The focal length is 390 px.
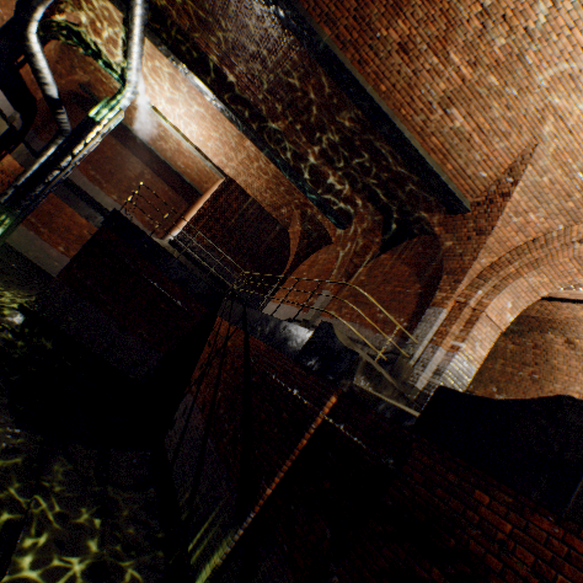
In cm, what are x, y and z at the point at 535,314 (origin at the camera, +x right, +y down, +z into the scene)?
(663, 59, 1158)

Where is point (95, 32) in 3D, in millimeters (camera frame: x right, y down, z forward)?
(-7241, -9533, 13381)

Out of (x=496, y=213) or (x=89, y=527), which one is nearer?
(x=89, y=527)

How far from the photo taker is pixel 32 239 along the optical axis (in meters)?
20.2

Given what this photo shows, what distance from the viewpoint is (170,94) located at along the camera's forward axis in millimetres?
14147

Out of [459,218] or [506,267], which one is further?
[459,218]

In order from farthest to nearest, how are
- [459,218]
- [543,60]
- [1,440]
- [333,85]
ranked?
[459,218] > [333,85] > [1,440] > [543,60]

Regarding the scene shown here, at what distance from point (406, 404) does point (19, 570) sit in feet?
19.6

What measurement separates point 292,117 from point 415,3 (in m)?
5.00

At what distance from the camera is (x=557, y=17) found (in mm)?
5384

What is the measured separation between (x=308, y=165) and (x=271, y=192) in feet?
13.9

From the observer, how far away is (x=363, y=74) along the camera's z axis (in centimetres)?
767

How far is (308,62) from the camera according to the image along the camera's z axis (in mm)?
8412

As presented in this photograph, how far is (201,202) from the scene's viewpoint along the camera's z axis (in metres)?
18.2

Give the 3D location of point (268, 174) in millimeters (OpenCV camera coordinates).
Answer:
(-937, -4547, 14938)

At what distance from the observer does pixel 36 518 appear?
583 cm

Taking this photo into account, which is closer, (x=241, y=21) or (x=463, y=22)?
(x=463, y=22)

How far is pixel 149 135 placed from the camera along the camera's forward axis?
19264mm

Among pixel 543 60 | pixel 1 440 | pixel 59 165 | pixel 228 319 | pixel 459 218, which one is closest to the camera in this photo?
pixel 543 60

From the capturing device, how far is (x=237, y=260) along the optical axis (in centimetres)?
1715

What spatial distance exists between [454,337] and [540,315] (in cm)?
437

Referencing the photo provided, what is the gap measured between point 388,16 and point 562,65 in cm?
275

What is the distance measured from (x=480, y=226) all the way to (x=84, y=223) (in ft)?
66.4
